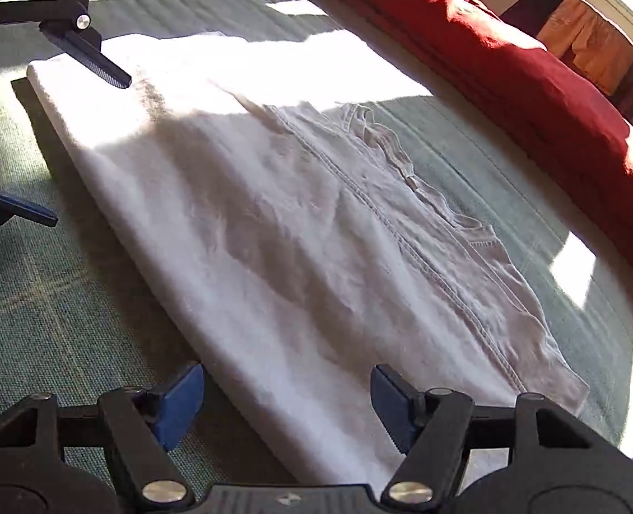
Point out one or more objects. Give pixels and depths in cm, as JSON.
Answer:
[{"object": "green bed cover", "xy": [23, 316], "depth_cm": 16.4}]

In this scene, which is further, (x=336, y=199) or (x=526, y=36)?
(x=526, y=36)

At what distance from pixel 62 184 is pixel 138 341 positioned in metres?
0.113

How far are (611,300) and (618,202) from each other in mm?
205

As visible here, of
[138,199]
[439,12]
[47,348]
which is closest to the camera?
[47,348]

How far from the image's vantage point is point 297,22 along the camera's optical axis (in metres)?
0.542

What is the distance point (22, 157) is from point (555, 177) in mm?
693

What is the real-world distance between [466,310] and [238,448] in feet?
0.614

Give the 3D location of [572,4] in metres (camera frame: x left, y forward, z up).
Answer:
(-1.032, 1.203, 1.009)

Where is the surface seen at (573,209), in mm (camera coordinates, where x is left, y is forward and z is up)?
(-403, 563, 78)

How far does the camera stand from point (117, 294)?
7.67 inches

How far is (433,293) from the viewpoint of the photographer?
0.934 ft

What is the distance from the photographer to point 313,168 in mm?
311

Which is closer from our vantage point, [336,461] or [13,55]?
[336,461]

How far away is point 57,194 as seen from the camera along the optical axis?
0.692 ft

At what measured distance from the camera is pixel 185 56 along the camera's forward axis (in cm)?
34.2

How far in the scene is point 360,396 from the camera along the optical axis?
215 mm

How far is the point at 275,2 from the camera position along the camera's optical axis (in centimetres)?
56.8
